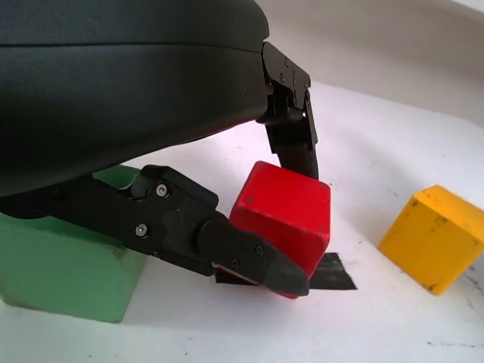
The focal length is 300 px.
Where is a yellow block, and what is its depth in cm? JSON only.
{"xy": [434, 240], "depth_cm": 17.6}
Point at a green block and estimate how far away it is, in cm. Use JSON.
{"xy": [103, 270], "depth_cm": 10.5}
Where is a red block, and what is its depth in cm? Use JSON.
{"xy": [298, 228], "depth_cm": 11.7}
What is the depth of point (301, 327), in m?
0.144
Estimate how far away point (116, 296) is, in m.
0.114
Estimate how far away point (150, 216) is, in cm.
8.0
